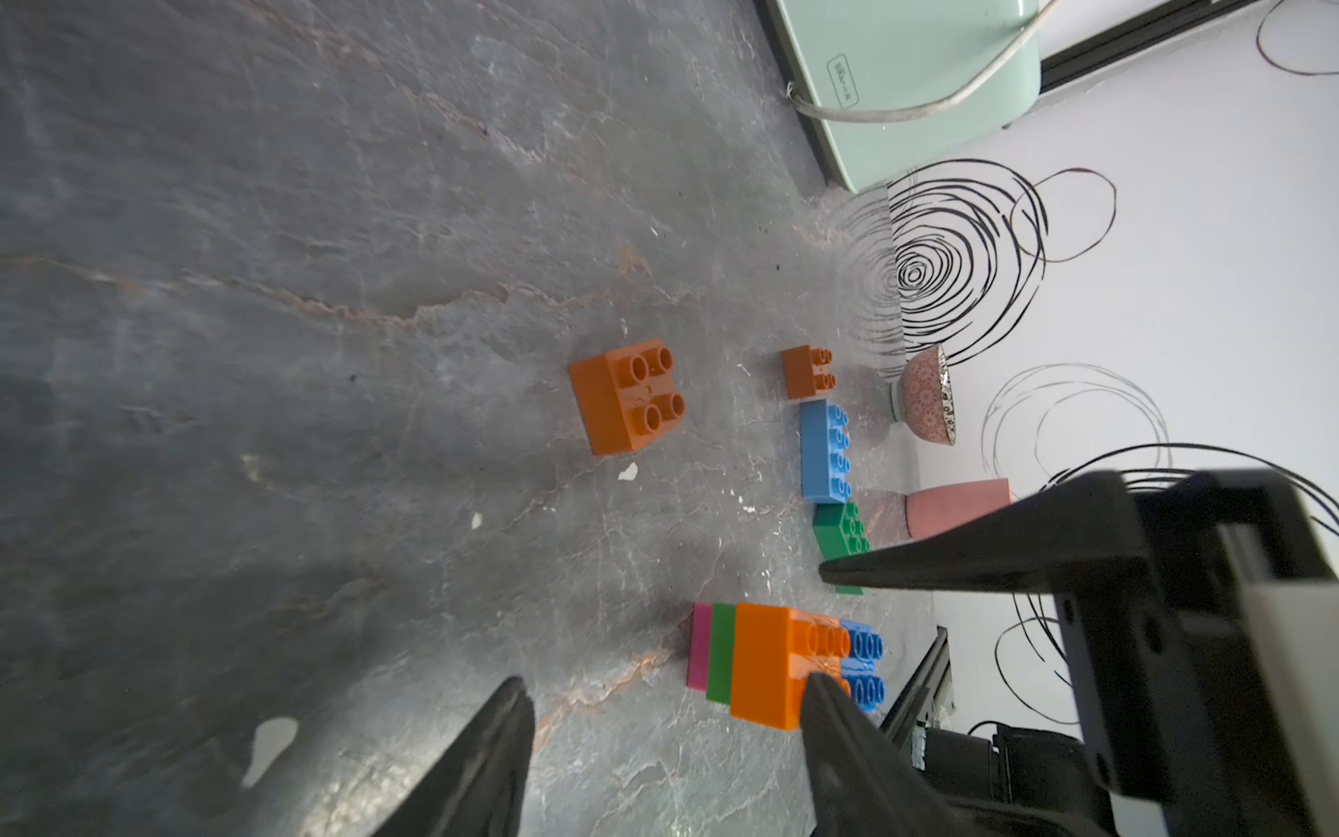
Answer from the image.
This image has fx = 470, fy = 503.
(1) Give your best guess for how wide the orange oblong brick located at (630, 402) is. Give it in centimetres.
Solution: That'd be about 3.5 cm.
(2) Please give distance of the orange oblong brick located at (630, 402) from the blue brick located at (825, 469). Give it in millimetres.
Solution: They're about 197 mm apart.
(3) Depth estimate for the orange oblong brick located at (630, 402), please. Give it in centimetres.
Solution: Depth: 15.5 cm.
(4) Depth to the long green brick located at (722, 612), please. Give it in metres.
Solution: Looks like 0.169 m.
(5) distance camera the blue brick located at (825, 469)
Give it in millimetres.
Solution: Roughly 309 mm from the viewpoint.
